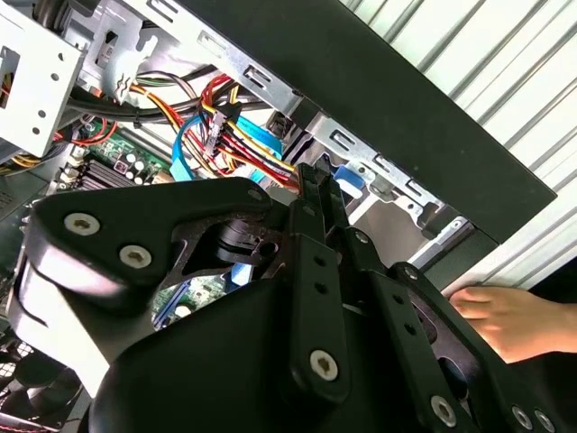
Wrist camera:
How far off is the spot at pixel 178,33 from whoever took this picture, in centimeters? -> Depth: 14.1 centimeters.
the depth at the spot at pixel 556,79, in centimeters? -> I'd estimate 31.3 centimeters.
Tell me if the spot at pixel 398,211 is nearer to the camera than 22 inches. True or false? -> True.
